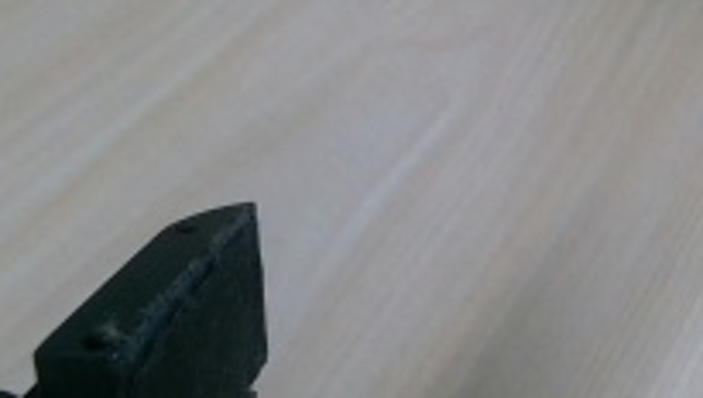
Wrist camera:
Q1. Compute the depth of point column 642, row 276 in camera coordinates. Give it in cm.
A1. approx. 18.0 centimeters

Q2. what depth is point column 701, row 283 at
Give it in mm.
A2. approx. 179 millimeters

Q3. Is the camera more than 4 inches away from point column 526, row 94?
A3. yes

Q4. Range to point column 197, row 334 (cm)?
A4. approx. 8.2 centimeters

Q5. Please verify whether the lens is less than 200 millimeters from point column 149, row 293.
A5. yes

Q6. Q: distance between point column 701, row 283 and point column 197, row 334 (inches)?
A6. approx. 5.6 inches

